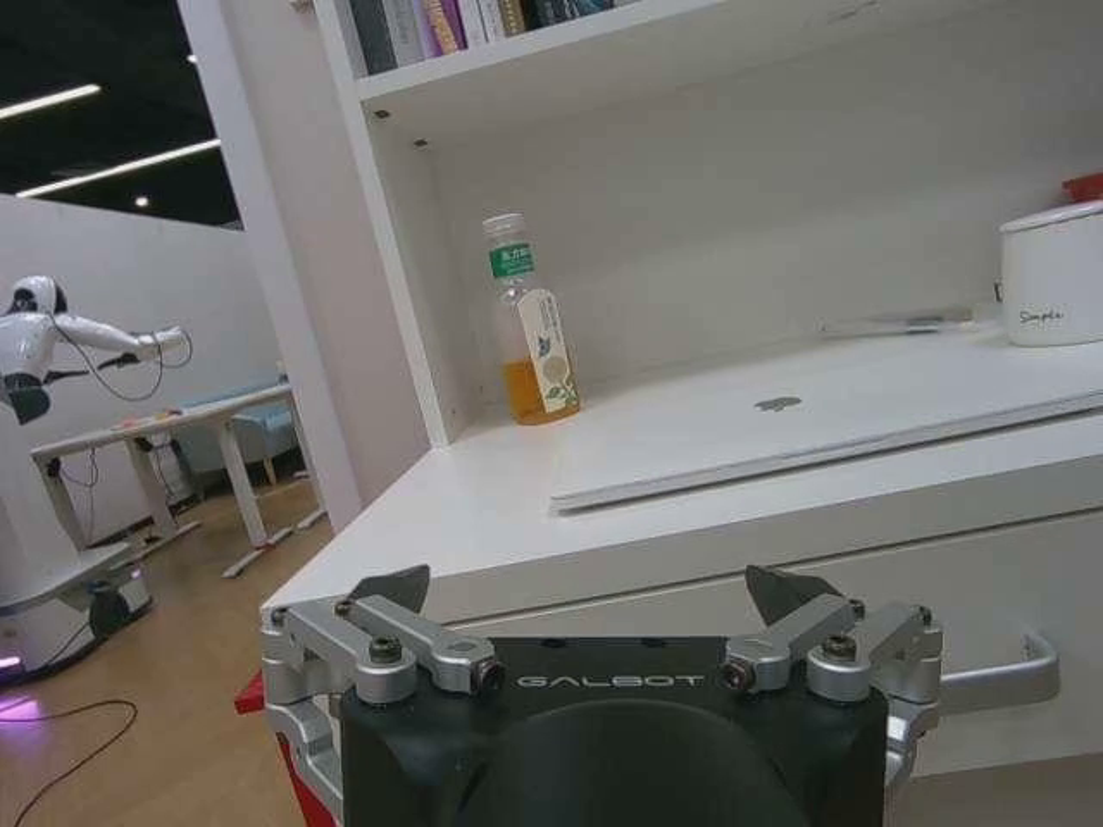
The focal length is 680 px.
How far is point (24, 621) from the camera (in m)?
2.17
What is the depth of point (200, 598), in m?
2.63
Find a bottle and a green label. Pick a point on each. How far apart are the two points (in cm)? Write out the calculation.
Bottle: pixel (538, 374), depth: about 63.8 cm
Green label: pixel (510, 259), depth: about 63.3 cm
Difference across the image: about 11.0 cm
Depth difference = 63.8 - 63.3 = 0.5 cm
Total distance = sqrt(difference across the image^2 + depth difference^2) = sqrt(11.0^2 + 0.5^2) = 11.0 cm
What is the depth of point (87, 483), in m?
3.59
